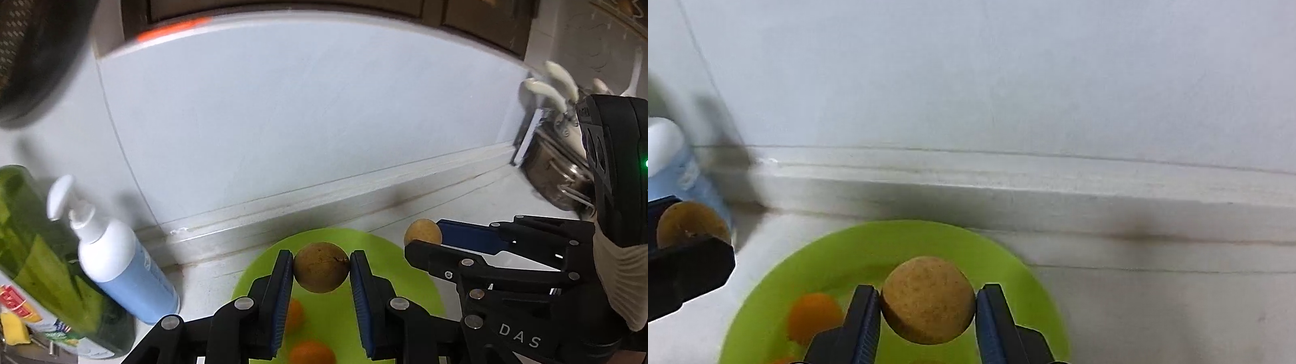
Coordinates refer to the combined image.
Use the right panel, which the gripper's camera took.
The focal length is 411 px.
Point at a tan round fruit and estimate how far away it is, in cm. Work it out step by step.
Location: (927, 309)
Edges: (922, 255), (934, 344)
Size in the image = √((934 − 922)² + (344 − 255)²) = 90 px
Real size ≈ 2.7 cm
Depth = focal length × real size ÷ size in the image = 411 × 2.7 ÷ 90 = 12.3 cm
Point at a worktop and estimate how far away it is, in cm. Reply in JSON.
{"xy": [1221, 327], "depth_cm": 21.5}
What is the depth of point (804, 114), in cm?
29.2
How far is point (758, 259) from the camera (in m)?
0.320
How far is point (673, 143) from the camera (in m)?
0.251
